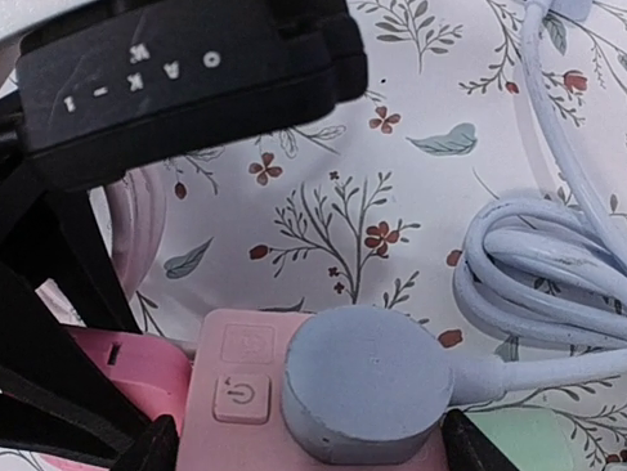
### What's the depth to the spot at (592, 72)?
The depth is 158 mm.

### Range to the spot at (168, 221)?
The depth is 193 mm.

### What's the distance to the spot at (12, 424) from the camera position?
Maybe 92 mm.

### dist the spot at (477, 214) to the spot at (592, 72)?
~90 mm

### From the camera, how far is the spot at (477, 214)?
Roughly 153 mm from the viewpoint.

